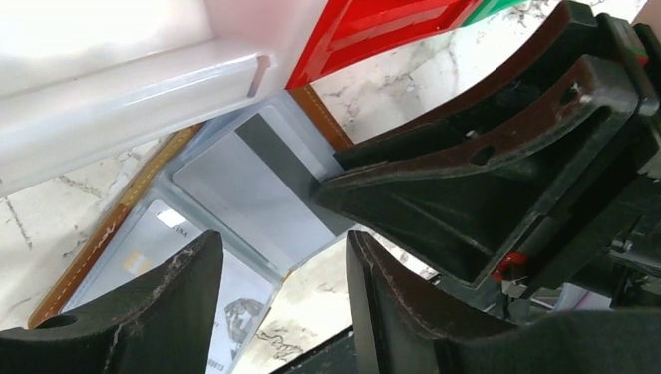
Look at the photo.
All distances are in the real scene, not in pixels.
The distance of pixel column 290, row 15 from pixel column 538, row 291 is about 153 mm.
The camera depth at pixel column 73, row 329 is 64 mm.
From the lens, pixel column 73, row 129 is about 124 mm away.
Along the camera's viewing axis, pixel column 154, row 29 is 169 mm out.
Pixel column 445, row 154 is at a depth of 170 mm.
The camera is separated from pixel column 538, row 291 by 191 mm.
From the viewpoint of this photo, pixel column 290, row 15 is 138 mm away.
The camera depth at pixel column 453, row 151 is 169 mm.
